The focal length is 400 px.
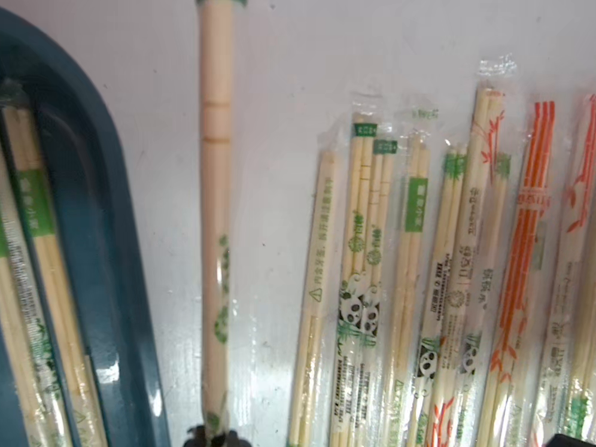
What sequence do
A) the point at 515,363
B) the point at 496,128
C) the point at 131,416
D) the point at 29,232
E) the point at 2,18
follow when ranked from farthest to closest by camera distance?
the point at 515,363, the point at 496,128, the point at 131,416, the point at 29,232, the point at 2,18

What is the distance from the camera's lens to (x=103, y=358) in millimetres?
176

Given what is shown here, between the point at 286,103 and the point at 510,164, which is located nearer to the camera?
the point at 286,103

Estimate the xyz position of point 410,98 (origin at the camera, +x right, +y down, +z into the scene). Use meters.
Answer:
(0.054, -0.059, 0.223)

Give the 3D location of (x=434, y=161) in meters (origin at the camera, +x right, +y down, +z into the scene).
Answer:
(0.068, -0.030, 0.233)

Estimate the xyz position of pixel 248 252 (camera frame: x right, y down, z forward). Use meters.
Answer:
(-0.026, 0.014, 0.200)

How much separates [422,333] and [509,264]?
2.49 inches

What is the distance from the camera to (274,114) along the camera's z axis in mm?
195

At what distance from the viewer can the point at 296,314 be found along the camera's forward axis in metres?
0.215

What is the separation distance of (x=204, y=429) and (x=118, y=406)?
0.120m

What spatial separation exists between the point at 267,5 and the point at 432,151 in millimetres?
110

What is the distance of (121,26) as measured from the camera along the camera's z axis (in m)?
0.163

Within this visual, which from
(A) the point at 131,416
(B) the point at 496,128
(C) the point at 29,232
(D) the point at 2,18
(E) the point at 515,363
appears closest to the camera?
(D) the point at 2,18

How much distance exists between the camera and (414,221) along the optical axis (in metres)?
0.231

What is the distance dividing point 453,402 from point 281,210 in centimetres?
15.4

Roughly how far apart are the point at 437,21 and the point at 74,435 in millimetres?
262

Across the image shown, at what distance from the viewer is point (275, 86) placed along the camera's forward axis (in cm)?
19.4

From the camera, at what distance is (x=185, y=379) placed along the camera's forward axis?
0.196 metres

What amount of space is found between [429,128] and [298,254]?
0.092 metres

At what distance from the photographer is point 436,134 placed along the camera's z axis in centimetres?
23.2

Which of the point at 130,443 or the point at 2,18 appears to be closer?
the point at 2,18

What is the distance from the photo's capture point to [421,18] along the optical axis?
21.9 cm
